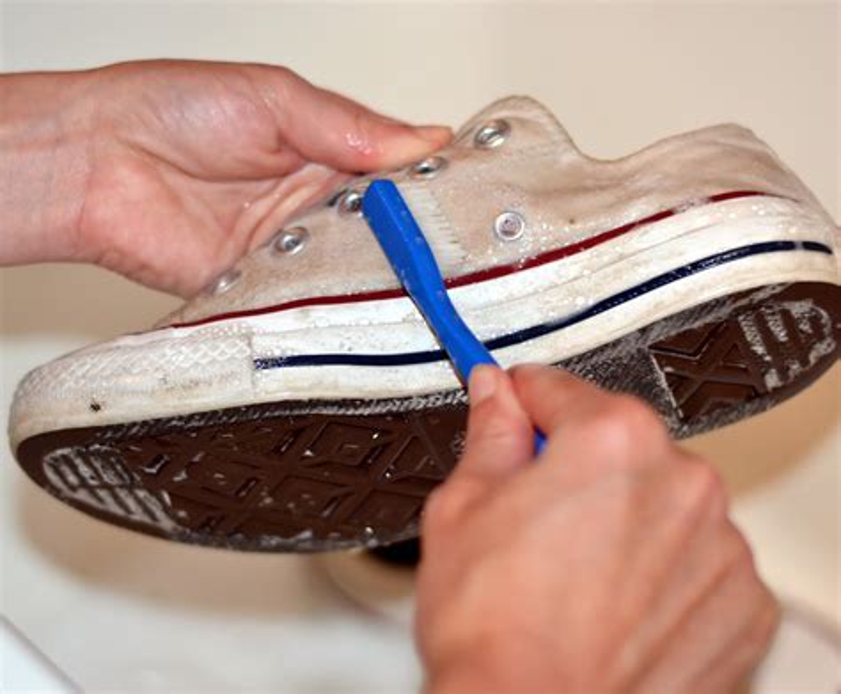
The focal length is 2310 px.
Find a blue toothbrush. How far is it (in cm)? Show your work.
Location: (423, 279)
Edge pixels: (369, 187), (536, 453)
Size in pixels = sqrt((536 - 369)**2 + (453 - 187)**2) = 314 px
Real size ~ 10.0 cm
Depth = focal length * real size / size in pixels = 2310 * 10.0 / 314 = 73.6 cm
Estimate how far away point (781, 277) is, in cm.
70.5
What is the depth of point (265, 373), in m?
0.737
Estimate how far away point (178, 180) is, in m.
0.878
